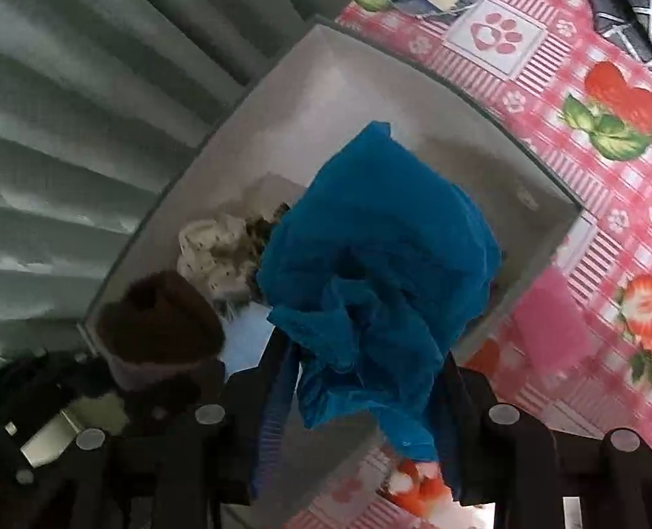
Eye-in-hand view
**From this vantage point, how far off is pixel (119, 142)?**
About 690 mm.

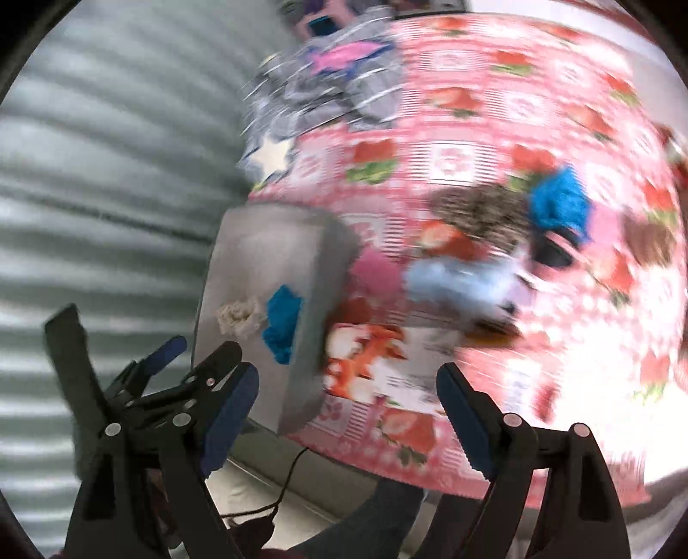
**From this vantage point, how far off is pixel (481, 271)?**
About 222 mm.

